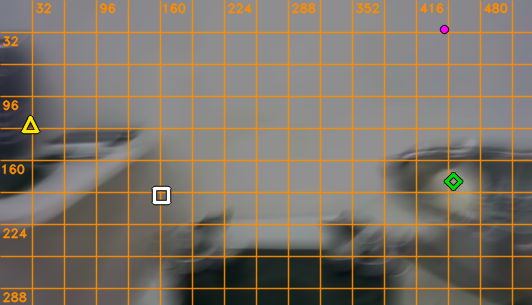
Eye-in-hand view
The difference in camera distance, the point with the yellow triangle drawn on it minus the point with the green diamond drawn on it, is 254mm.
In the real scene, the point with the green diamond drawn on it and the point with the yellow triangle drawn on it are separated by 897mm, point to point.
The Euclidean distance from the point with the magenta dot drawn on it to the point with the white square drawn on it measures 764mm.
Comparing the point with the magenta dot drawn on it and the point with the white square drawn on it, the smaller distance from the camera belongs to the point with the magenta dot drawn on it.
